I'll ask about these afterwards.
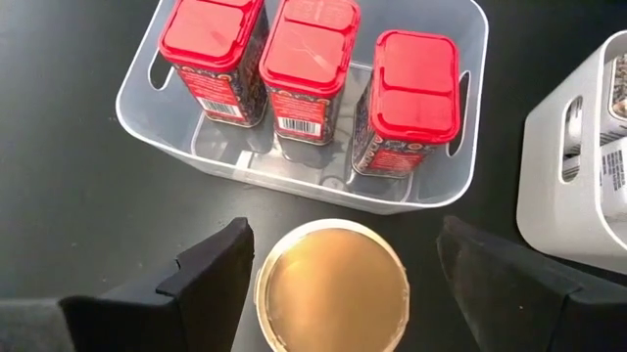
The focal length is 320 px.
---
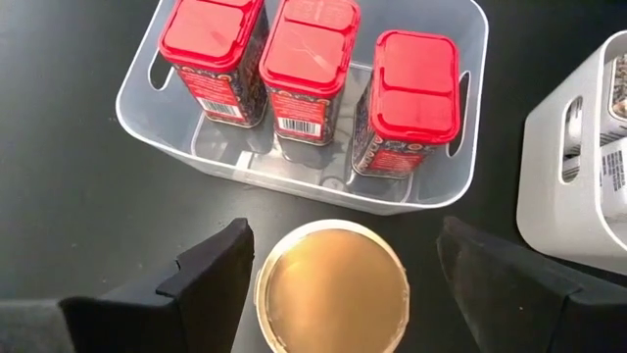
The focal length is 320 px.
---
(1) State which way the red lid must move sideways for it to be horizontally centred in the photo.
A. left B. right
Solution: A
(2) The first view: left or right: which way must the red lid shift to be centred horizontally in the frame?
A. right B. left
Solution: B
